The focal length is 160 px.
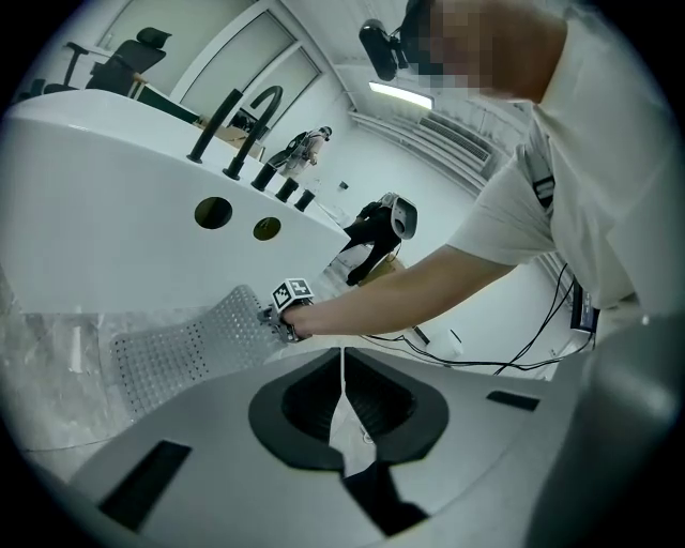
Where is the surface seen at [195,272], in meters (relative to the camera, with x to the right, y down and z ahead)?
(-0.520, 0.004, 0.458)

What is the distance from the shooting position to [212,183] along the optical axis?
0.308 metres

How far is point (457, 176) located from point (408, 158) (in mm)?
1036

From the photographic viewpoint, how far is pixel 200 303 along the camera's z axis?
0.573m

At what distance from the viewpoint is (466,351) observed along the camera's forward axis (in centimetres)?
232.3

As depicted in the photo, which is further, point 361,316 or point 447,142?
point 447,142

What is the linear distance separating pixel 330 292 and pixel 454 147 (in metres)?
2.932

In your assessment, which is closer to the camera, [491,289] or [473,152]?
[473,152]

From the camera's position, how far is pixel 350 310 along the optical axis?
0.324 meters

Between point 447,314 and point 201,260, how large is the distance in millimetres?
3209

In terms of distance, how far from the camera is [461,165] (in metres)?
1.985

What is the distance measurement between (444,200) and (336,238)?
2.747 m

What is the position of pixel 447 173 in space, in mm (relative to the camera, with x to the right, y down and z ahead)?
(1946, -1799, 2404)

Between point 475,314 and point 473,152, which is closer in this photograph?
point 473,152

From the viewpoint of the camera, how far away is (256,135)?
305mm

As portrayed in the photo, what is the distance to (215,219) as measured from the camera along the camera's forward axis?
15.25 inches

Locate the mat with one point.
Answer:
(188, 348)

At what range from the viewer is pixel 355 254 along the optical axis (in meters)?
2.491
